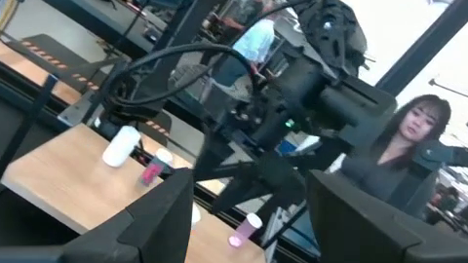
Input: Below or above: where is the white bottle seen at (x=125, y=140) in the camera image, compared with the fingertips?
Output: Above.
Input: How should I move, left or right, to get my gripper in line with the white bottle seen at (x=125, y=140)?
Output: Left.
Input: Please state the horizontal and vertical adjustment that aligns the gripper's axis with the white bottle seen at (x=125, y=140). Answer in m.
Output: 0.159 meters to the left / 0.128 meters down.
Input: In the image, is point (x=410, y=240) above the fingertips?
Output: No.
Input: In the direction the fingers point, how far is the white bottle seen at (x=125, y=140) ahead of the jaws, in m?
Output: About 0.348 meters.
